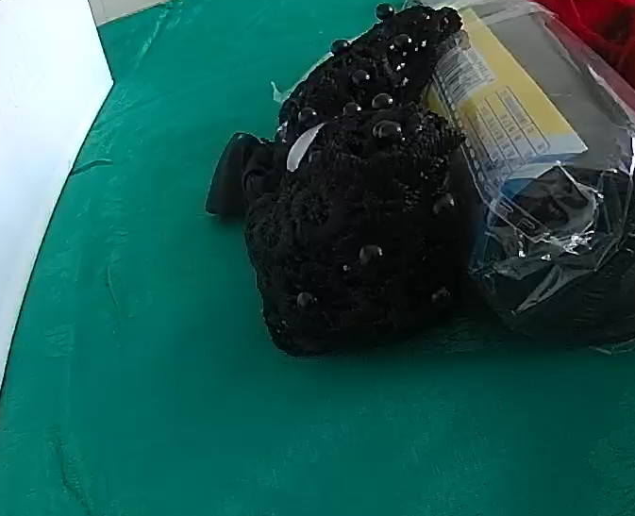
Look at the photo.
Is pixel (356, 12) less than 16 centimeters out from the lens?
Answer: No
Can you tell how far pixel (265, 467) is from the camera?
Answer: 14 centimeters
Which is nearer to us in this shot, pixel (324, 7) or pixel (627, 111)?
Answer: Pixel (627, 111)
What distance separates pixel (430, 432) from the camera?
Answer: 14 centimeters
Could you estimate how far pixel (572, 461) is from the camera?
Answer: 12 centimeters
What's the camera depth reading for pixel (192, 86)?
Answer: 35 centimeters
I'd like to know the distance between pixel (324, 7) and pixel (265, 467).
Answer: 37 centimeters
